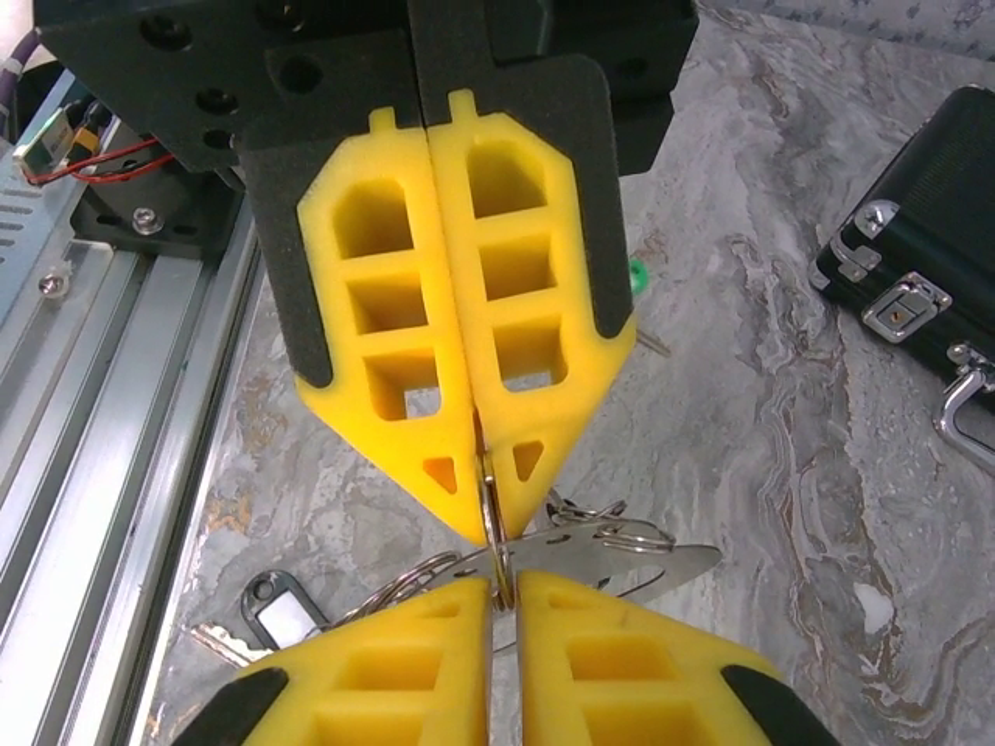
(1) What is the remaining forward travel for the fingers to reach the black case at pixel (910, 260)? I need it in millimeters.
Solution: Approximately 242 millimetres.
(2) If we only count the gripper's forward direction, how far is the metal handle from the fingertips? I need it in millimeters.
Solution: Estimated 215 millimetres.
(3) To get my fingers lined up with the black case, which way and how far do I move sideways? I need it in millimeters.
Solution: About 216 millimetres right, I think.
(4) Horizontal alignment with the metal handle requires moving which way, left or right?
Solution: Looks like right.
